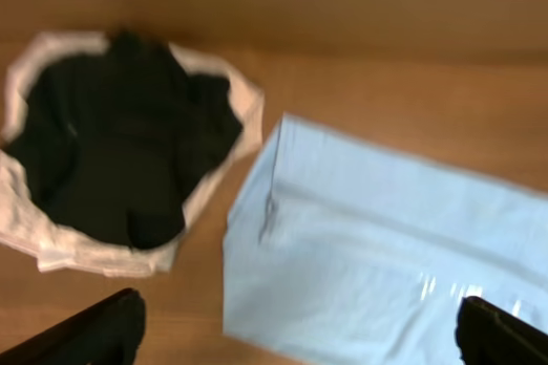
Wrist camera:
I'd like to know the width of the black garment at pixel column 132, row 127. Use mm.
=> 195
